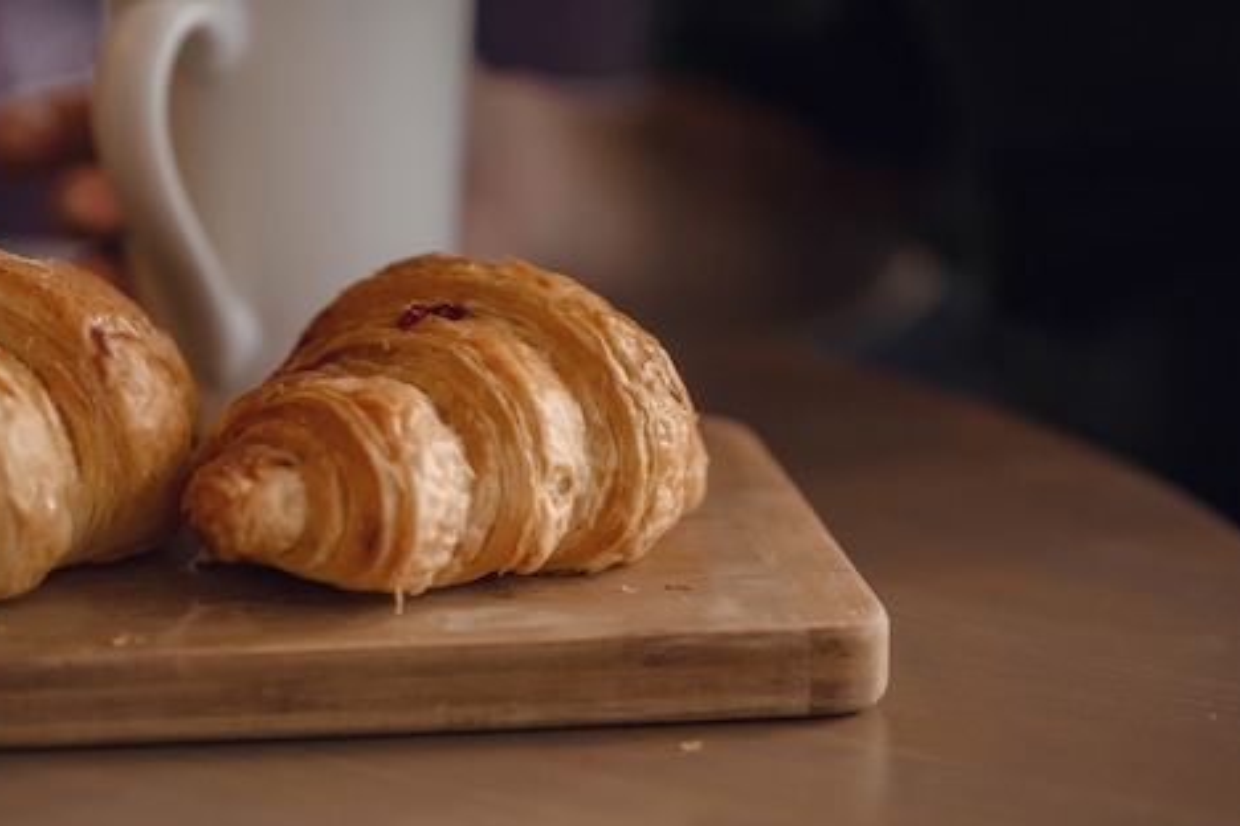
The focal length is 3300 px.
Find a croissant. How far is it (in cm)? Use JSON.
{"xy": [454, 435], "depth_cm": 75.4}
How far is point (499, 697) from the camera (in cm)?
72.8
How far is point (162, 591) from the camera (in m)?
0.76
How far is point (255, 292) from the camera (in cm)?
89.3
